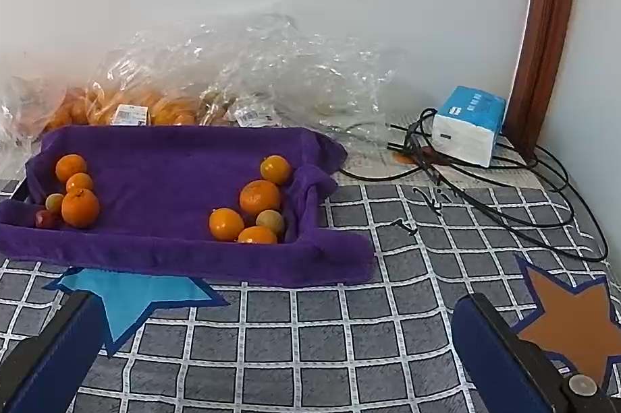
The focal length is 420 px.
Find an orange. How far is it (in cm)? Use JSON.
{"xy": [261, 194], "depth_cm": 41.6}
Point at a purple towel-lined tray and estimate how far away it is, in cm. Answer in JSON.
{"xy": [160, 178], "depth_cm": 47.8}
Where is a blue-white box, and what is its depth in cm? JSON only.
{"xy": [467, 124], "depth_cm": 50.8}
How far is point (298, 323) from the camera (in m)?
0.328
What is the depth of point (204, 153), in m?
0.518
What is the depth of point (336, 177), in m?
0.503
